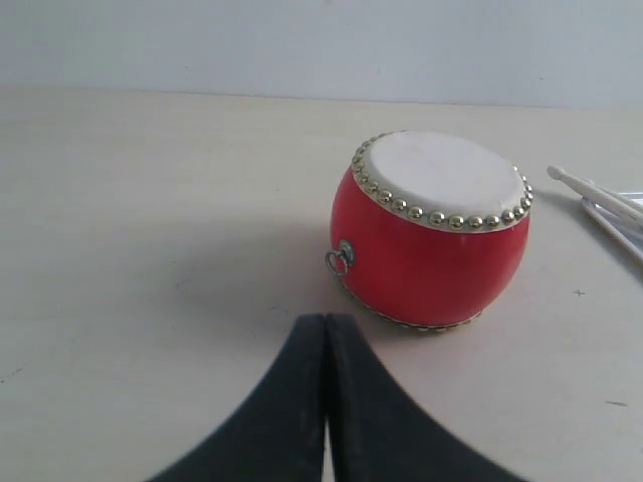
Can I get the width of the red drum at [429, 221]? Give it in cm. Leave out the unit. 13.1
